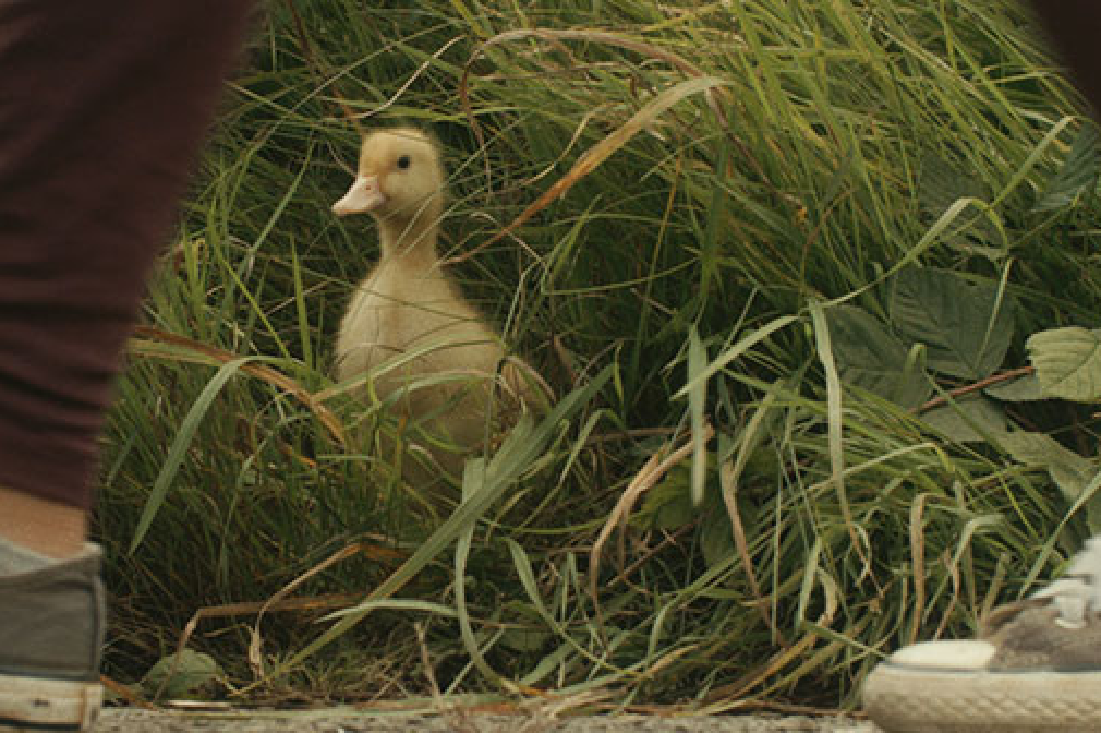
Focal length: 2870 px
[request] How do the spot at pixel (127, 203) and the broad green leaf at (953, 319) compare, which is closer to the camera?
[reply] the spot at pixel (127, 203)
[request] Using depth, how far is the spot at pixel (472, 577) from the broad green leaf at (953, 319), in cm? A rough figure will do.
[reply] 29 centimetres
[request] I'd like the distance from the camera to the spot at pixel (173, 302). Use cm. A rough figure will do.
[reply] 165 centimetres
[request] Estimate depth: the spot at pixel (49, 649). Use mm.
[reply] 1069 millimetres
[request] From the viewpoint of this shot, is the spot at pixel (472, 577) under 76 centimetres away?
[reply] no
